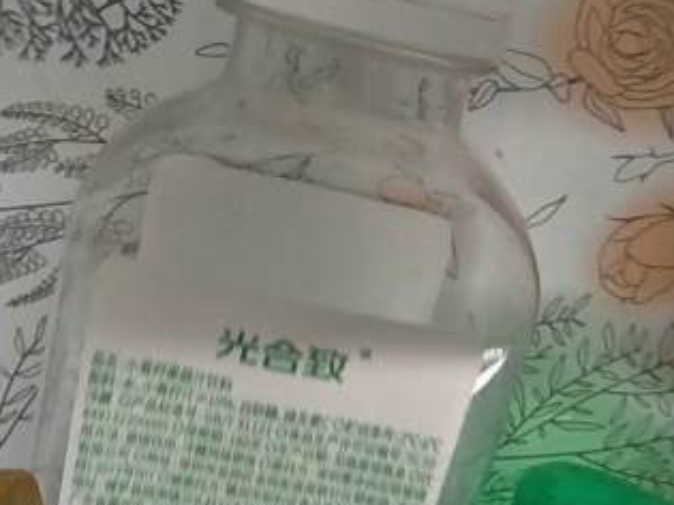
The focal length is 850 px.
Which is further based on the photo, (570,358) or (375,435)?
(570,358)

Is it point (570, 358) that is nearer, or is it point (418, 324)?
point (418, 324)

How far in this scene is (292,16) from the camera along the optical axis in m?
0.10

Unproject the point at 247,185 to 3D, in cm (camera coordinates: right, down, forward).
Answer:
(-1.2, -0.9, 11.0)

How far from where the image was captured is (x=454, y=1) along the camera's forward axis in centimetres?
10.0

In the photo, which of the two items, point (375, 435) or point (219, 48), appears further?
point (219, 48)

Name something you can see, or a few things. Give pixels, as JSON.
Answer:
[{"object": "clear white-capped bottle", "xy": [289, 388]}]

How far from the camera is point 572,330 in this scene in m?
0.16

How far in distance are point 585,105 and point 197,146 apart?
0.07m

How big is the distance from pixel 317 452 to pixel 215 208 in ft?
0.12

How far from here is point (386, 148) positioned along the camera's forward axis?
10.8 cm

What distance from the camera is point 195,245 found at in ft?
0.36

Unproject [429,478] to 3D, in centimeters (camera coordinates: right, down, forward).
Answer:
(1.3, 3.1, 11.9)

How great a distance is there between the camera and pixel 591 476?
154 millimetres

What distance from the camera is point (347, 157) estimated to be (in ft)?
0.35

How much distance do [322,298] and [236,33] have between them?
52 mm

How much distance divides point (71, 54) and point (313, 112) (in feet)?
0.18

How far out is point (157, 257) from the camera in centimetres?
10.9
